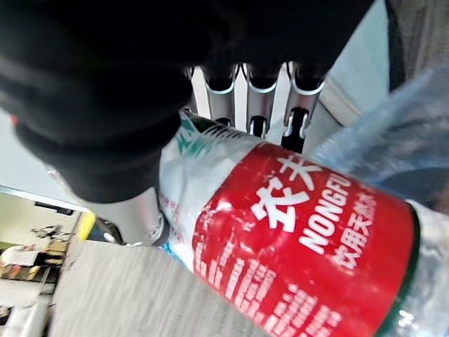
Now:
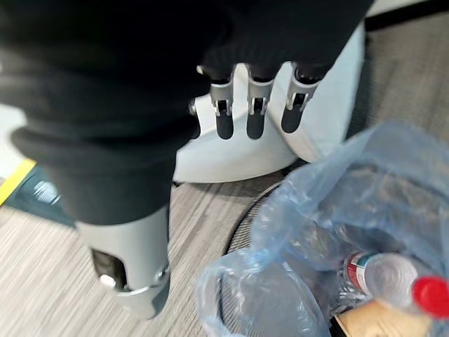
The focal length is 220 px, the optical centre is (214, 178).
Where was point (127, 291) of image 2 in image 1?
moved
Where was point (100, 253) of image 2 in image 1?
on the gripper
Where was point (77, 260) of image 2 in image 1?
[158, 267]
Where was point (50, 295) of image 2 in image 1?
[144, 300]
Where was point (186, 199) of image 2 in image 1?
hidden
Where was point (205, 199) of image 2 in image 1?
hidden
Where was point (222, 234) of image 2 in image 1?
hidden
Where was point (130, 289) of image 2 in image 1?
moved
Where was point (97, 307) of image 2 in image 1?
[187, 301]
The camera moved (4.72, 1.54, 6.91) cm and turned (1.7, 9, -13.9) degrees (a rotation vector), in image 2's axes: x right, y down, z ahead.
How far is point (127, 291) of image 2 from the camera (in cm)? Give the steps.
Match in image 1: it moved, so can't triangulate
Depth ≈ 6.8 cm
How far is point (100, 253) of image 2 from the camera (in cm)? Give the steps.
Match in image 1: it moves with the camera, so can't triangulate
Depth ≈ 6.5 cm
